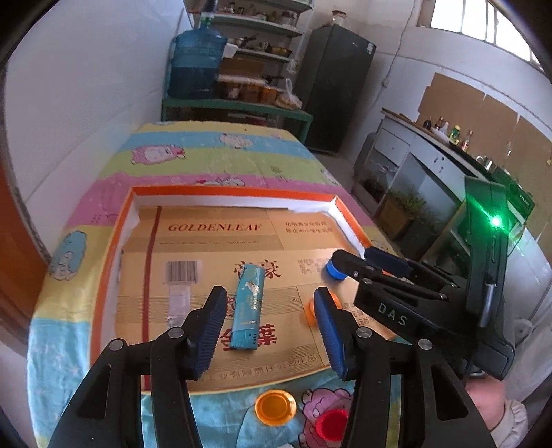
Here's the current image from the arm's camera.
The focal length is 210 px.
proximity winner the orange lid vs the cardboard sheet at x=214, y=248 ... The orange lid
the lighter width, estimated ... 0.023 m
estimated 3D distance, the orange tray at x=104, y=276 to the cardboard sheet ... 0.119 m
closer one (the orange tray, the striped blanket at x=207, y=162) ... The orange tray
